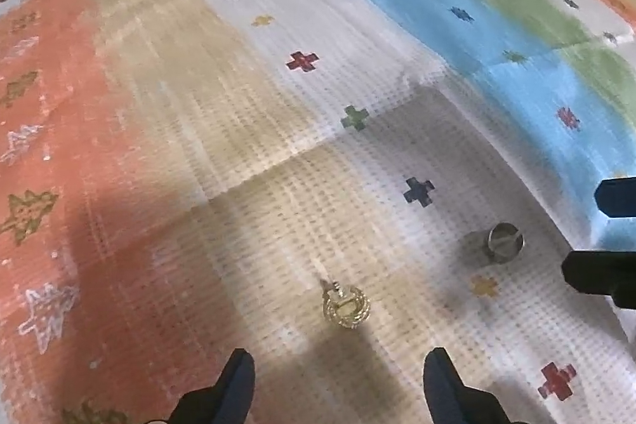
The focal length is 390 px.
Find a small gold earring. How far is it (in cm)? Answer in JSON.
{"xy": [346, 306], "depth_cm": 16.7}
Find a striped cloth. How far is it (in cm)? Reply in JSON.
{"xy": [179, 111], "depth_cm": 20.3}
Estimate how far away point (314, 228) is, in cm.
17.9
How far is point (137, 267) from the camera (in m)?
0.166
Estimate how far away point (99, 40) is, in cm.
22.8
